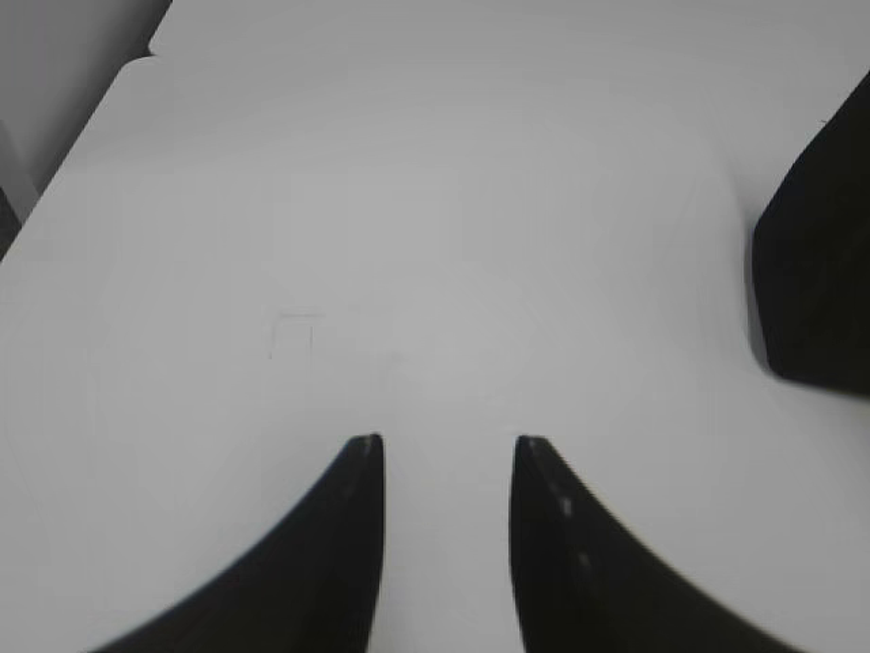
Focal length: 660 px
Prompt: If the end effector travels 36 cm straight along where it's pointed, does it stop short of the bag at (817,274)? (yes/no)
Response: No

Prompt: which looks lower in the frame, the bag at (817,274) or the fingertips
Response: The fingertips

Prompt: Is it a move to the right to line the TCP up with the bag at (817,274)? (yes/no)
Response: Yes

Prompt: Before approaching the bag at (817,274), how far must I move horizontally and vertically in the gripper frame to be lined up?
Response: Right by 20.3 cm, down by 3.9 cm

